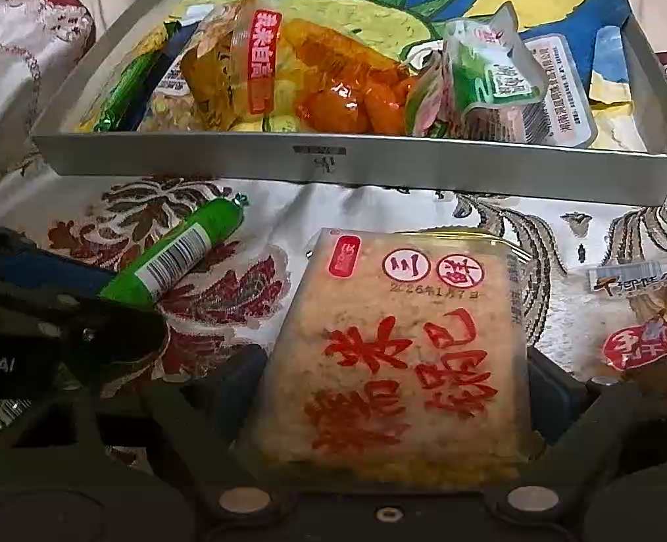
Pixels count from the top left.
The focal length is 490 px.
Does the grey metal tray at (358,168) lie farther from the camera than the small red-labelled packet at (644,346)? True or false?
true

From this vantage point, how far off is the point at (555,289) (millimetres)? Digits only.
169

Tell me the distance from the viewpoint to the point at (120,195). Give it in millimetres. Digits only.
234

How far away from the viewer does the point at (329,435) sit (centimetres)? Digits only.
11.0

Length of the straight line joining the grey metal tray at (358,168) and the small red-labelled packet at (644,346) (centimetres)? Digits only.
14.0

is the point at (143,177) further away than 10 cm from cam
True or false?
true

